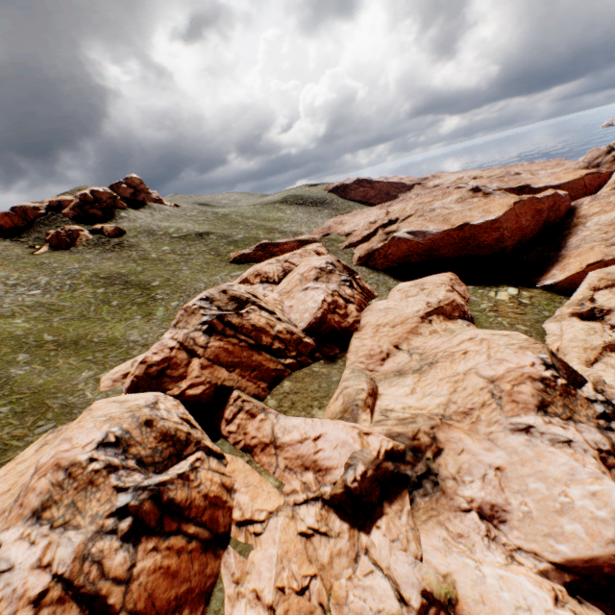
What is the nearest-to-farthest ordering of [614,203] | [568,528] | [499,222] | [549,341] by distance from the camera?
1. [568,528]
2. [549,341]
3. [499,222]
4. [614,203]

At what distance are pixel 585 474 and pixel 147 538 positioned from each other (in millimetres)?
21834

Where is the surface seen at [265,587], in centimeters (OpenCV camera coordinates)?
(-203, 1359, 1492)

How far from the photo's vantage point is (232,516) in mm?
18438

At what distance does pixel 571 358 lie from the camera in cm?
2845

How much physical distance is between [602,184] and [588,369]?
61463 millimetres

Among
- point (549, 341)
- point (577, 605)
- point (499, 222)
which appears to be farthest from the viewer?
point (499, 222)

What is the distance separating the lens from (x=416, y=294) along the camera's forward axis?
38156 mm

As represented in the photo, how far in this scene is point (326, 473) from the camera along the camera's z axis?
19.8 m

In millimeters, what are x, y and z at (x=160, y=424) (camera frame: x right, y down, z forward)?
(-9129, 7273, 19156)

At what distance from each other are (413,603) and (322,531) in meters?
5.32

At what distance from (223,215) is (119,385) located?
2230 inches

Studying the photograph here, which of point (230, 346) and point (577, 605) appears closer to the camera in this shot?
point (577, 605)

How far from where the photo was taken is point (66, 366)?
97.2 feet

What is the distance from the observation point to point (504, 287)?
43938 millimetres

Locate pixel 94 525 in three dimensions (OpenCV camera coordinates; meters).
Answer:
(-9.59, 9.80, 13.85)

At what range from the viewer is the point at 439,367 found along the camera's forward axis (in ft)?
84.5

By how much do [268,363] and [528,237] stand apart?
51.8 meters

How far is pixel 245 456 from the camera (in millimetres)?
22297

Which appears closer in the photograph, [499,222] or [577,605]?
[577,605]

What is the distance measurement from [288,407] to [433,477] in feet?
39.0

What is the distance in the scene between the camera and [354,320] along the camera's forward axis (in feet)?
115

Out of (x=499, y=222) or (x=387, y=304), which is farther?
(x=499, y=222)
